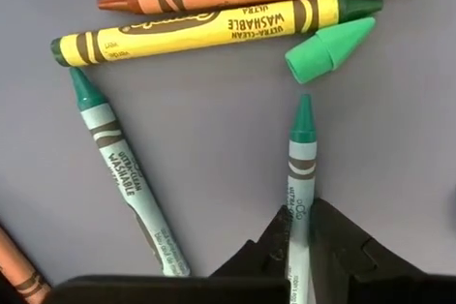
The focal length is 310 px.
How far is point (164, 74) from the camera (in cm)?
10.2
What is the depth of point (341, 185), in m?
0.112
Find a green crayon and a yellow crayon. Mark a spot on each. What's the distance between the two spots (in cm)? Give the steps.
Green crayon: at (97, 113), depth ≈ 10.2 cm
Yellow crayon: at (283, 18), depth ≈ 8.3 cm
Offset in the image plane ≈ 6.3 cm
Depth offset = 10.2 - 8.3 = 1.9 cm
Distance = sqrt(offset in the image plane^2 + depth offset^2) = sqrt(6.3^2 + 1.9^2) = 6.6 cm
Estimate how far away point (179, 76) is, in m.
0.102
